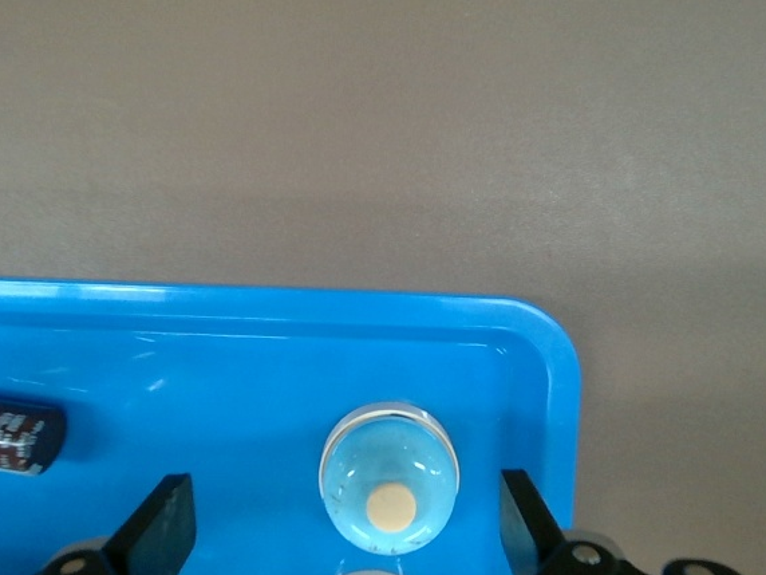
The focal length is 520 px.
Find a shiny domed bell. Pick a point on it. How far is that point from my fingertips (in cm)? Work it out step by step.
Where the fingertips would meet: at (346, 480), depth ≈ 16.4 cm
Shiny domed bell: at (390, 480), depth ≈ 20.9 cm
Ahead = object depth - fingertip depth = 20.9 - 16.4 = 4.5 cm
Right of the fingertips ≈ 1.5 cm
Down from the fingertips ≈ 1.7 cm
Distance = sqrt(ahead^2 + right^2 + down^2) = sqrt(4.5^2 + 1.5^2 + 1.7^2) = 5.0 cm
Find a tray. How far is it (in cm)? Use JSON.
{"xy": [245, 357], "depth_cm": 24.5}
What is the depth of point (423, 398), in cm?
24.6
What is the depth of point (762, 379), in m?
0.25
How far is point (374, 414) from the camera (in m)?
0.23
